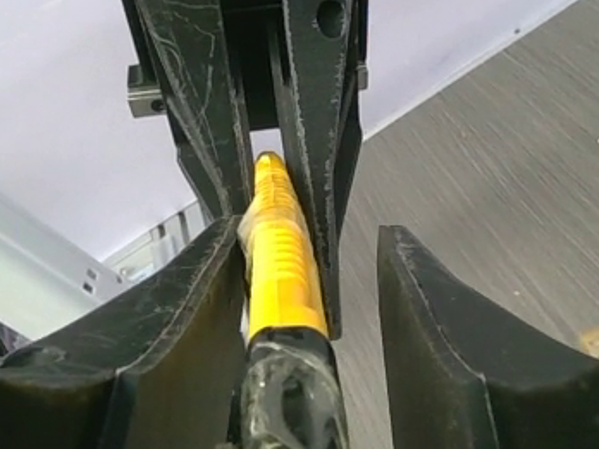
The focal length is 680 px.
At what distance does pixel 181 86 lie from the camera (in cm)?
16.4

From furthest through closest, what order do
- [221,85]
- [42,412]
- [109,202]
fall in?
[109,202] → [221,85] → [42,412]

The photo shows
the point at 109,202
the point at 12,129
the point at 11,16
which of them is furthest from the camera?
the point at 109,202

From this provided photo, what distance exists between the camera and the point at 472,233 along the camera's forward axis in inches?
22.88

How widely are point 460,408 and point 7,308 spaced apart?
0.392 meters

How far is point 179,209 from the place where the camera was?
0.821m

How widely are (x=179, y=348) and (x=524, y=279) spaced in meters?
0.482

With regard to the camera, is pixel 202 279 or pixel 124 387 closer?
pixel 124 387

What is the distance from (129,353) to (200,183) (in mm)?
134

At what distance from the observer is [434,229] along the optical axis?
0.604 metres

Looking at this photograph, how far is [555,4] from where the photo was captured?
76.5 cm

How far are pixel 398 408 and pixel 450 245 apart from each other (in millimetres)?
487

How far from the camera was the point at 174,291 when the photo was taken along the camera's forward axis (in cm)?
10.2

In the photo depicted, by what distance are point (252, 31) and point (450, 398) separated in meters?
0.144

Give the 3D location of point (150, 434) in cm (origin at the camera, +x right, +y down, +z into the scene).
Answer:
(-1.5, 2.2, 7.3)

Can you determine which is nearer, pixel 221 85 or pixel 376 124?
pixel 221 85

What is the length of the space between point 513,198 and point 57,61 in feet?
1.501

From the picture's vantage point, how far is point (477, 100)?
2.223 ft

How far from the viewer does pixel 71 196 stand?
2.520ft

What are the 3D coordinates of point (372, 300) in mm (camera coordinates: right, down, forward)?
(64, 65, 593)

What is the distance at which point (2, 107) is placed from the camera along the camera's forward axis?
2.228ft

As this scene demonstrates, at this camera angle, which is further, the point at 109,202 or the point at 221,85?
the point at 109,202

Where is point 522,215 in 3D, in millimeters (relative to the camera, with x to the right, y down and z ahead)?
(188, -8, 564)
